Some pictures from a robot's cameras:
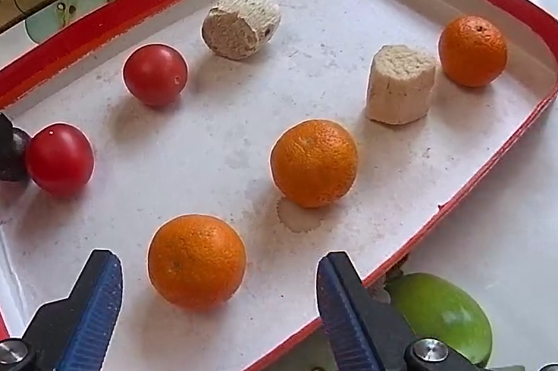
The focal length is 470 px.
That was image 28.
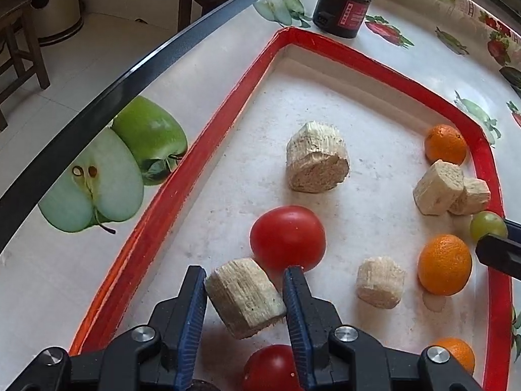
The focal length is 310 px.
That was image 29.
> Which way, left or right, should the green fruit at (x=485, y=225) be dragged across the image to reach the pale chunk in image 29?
left
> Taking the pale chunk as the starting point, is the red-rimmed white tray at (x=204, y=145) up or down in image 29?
up
